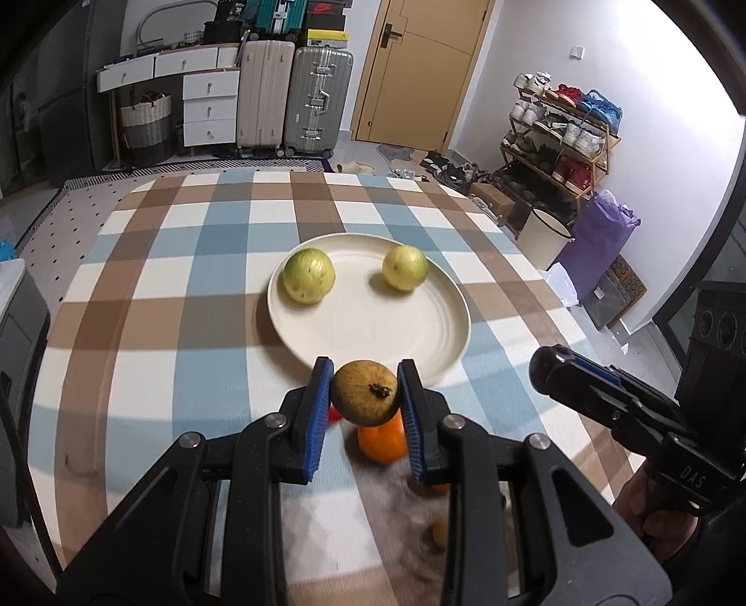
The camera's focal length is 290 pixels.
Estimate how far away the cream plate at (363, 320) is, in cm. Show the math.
Real span ≈ 19.8 cm
Edges: (268, 288), (470, 322)
Span in pixels = √((470 - 268)² + (322 - 288)²) = 205 px
Depth = focal length · real span / span in pixels = 290 · 19.8 / 205 = 28.0 cm
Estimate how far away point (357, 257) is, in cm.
33.7
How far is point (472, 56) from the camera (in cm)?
171.0
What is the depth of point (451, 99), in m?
2.032
